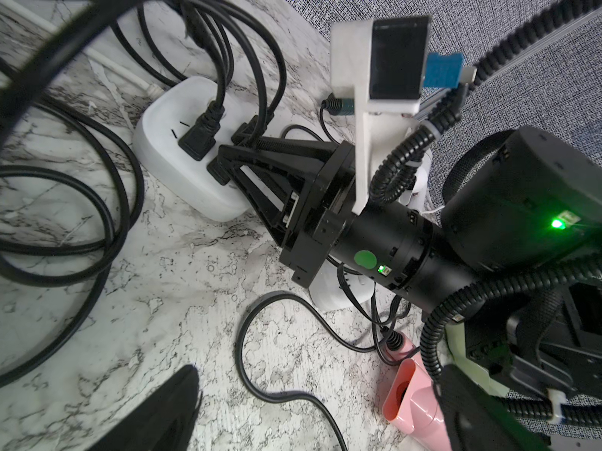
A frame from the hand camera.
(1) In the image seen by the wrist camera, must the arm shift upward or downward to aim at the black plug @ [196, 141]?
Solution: Up.
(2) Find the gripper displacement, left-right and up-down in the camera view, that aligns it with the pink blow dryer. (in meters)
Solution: Right by 0.110 m, down by 0.210 m.
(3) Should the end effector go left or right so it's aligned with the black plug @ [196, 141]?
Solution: Left.
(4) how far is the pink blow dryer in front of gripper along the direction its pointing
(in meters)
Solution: 0.110 m.
